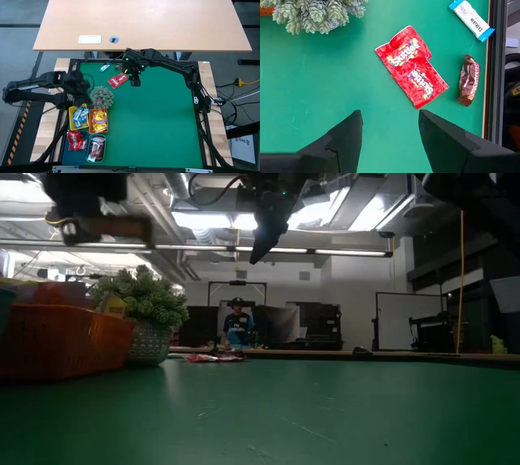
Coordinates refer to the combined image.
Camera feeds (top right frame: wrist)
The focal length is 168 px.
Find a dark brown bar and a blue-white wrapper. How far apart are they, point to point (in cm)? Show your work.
Dark brown bar: at (468, 80), depth ≈ 29.6 cm
Blue-white wrapper: at (471, 19), depth ≈ 31.5 cm
Gap across the image ≈ 11.9 cm
Depth gap = 31.5 − 29.6 = 1.9 cm
Distance = √(gap across the image² + depth gap²) = √(11.9² + 1.9²) = 12.1 cm
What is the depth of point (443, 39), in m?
0.319
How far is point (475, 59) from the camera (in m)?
0.322
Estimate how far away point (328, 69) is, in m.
0.300
